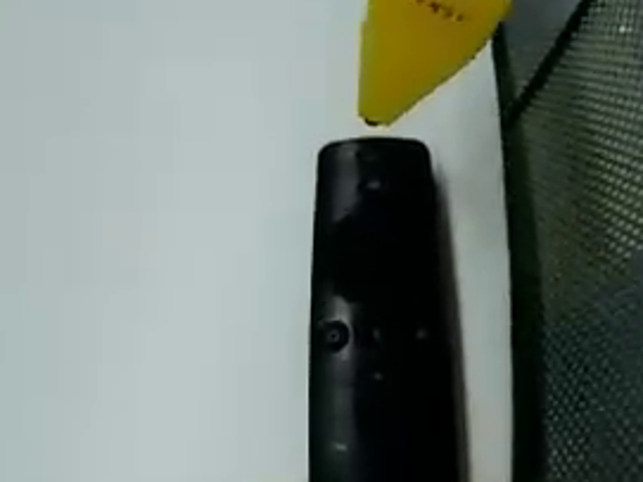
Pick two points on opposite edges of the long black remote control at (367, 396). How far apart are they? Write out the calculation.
True span ~ 3.9 cm
Edge pixels: (309, 396), (456, 396)
Span in pixels = 456 - 309 = 147 px
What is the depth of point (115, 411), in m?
0.135
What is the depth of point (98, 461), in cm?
12.8
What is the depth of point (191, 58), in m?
0.205
